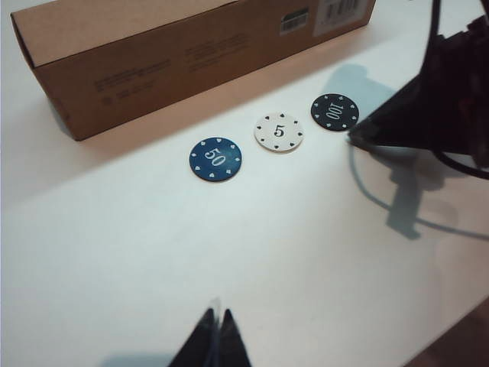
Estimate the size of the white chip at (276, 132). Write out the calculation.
Actual span ≈ 3.7 cm
Edges: (254, 132), (302, 132)
Apparent span = 302 − 254 = 48 px
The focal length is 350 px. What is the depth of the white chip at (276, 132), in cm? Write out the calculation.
Distance = focal length × actual span ÷ apparent span = 350 × 3.7 ÷ 48 = 27.0 cm
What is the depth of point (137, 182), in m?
0.242
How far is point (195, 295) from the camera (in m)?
0.204
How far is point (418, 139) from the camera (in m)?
0.229
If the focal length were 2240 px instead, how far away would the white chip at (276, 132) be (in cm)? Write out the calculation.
Distance = focal length × actual span ÷ apparent span = 2240 × 3.7 ÷ 48 = 172.7 cm
